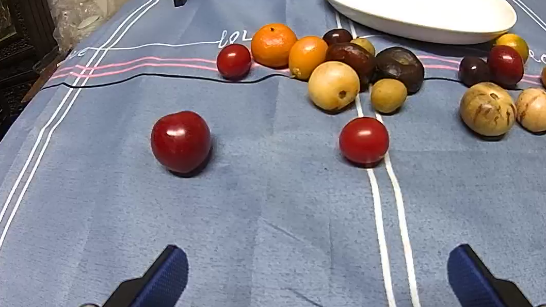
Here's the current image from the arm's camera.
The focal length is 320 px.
**If the lone dark red round fruit near (x=180, y=140) tows the smaller glossy red fruit near (x=364, y=140) behind it, which way is the pair heading in the image, right or left?**
left

**From the camera's view, which side of the smaller glossy red fruit near (x=364, y=140) should I push, left or right, to slide it away from the lone dark red round fruit near (x=180, y=140)?**
left

**Should a person facing the camera turn left to look at the oval white ceramic plate near (x=420, y=1)?**
yes

